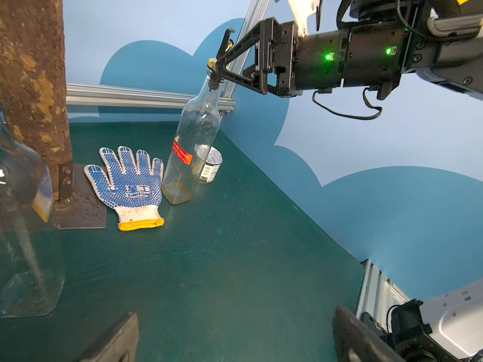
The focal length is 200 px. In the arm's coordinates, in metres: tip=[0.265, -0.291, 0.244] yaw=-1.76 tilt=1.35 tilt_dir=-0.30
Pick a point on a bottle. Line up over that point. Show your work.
Bottle: pixel (193, 138)
Where the gripper would land: below the picture
Offset right in the picture ≈ -0.041 m
Offset up in the picture ≈ 0.275 m
Picture right, in the arm's axes = (cos(yaw), sin(yaw)) = (cos(-1.76), sin(-1.76)) = (-0.188, -0.982)
Picture up, in the arm's axes = (-sin(yaw), cos(yaw)) = (0.982, -0.188)
Move = offset right × picture right + offset up × picture up = -0.041 × (-0.188, -0.982) + 0.275 × (0.982, -0.188) = (0.278, -0.011) m
Target = tip + move = (0.265, -0.291) + (0.278, -0.011) = (0.543, -0.302) m
Distance to move = √(0.278² + (-0.011)²) = 0.278 m
Lined up to begin with (within 0.02 m)? 0.278 ≥ 0.02, so no
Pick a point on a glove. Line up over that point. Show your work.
Glove: pixel (128, 182)
Where the gripper would land: below the picture
Offset right in the picture ≈ -0.129 m
Offset up in the picture ≈ 0.276 m
Picture right, in the arm's axes = (cos(yaw), sin(yaw)) = (cos(-1.76), sin(-1.76)) = (-0.188, -0.982)
Picture up, in the arm's axes = (-sin(yaw), cos(yaw)) = (0.982, -0.188)
Move = offset right × picture right + offset up × picture up = -0.129 × (-0.188, -0.982) + 0.276 × (0.982, -0.188) = (0.295, 0.075) m
Target = tip + move = (0.265, -0.291) + (0.295, 0.075) = (0.560, -0.216) m
Distance to move = √(0.295² + 0.075²) = 0.304 m
Lined up to begin with (within 0.02 m)? 0.304 ≥ 0.02, so no
